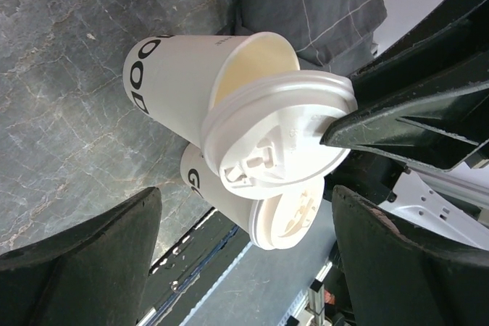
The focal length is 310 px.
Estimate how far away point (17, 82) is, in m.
0.185
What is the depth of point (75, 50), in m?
0.204
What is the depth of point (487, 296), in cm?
5.2
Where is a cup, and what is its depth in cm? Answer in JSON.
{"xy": [274, 219], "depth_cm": 24.1}
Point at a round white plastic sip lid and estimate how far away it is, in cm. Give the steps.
Location: (264, 127)
Opposite edges: (206, 161), (356, 102)
Size in the image = √((356 − 206)² + (161 − 102)²) = 161 px
Physical size ≈ 8.1 cm
Distance from the camera = focal length × physical size / size in the image = 310 × 8.1 / 161 = 15.6 cm
